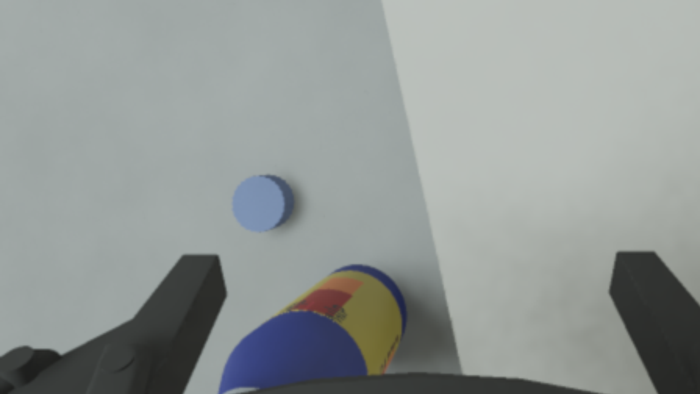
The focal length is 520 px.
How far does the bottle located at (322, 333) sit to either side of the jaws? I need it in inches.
1.2 in left
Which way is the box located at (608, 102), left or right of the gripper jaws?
Right
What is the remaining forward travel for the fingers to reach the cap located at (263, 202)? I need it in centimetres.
Roughly 13.6 cm
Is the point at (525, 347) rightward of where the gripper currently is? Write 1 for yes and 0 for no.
1
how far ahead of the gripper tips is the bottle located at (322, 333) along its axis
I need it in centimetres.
Roughly 4.4 cm
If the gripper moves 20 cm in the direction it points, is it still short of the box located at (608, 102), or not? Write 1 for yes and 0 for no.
0
